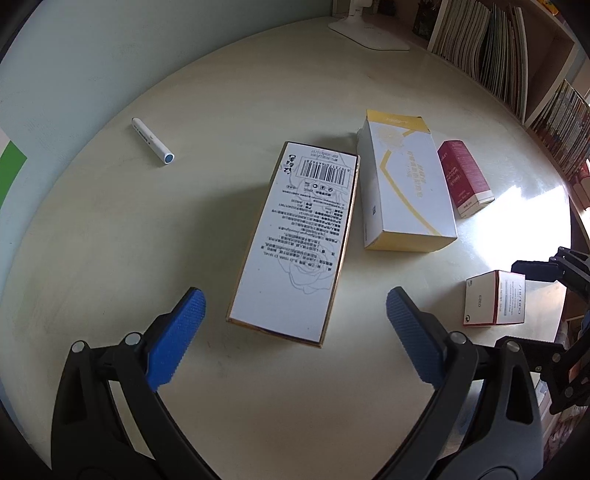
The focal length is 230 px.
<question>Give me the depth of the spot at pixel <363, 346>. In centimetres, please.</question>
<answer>I'd say 13.7 cm.</answer>
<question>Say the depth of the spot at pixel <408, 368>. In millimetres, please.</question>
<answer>The camera is 129 mm from the spot at pixel <408, 368>.</answer>
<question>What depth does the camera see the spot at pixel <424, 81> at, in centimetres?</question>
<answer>About 25.2 cm from the camera.</answer>
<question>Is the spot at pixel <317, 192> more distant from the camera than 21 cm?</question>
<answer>nope</answer>
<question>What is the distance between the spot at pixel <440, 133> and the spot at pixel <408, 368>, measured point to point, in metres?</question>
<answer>0.244 m</answer>
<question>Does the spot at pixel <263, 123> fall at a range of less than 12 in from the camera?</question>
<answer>yep</answer>
